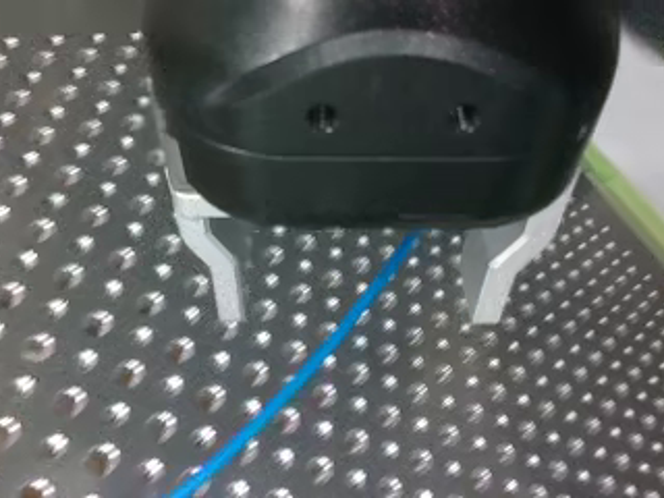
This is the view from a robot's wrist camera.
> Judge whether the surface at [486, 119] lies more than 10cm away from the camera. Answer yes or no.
no
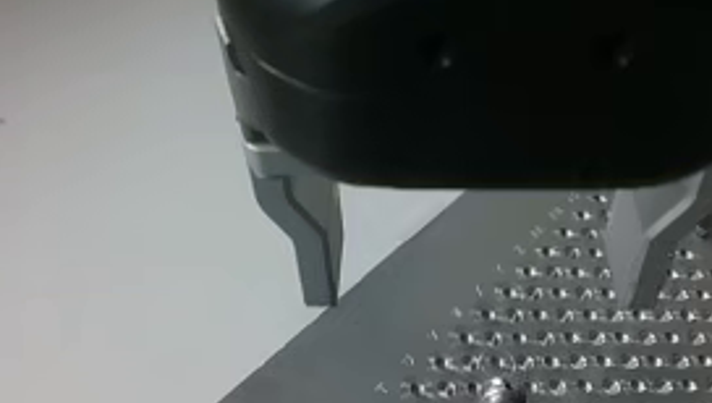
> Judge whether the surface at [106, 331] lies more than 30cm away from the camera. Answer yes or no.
yes
